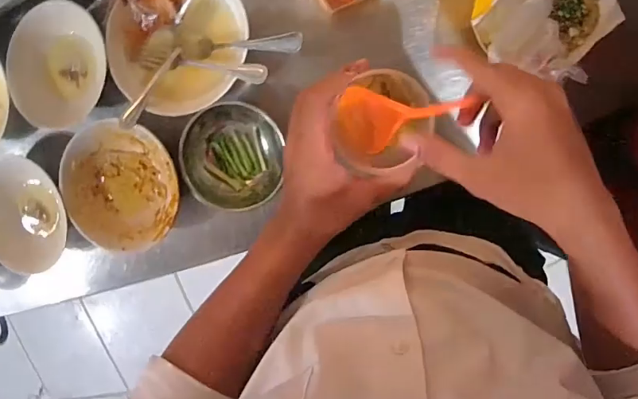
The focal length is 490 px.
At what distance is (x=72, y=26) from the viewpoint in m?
0.547

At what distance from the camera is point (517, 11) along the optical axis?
0.497m

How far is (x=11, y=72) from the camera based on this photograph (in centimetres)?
56.4

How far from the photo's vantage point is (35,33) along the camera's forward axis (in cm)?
54.9

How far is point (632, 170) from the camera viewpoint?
0.549 metres

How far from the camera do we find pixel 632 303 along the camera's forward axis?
29.8 cm

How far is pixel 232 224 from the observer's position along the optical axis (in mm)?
607
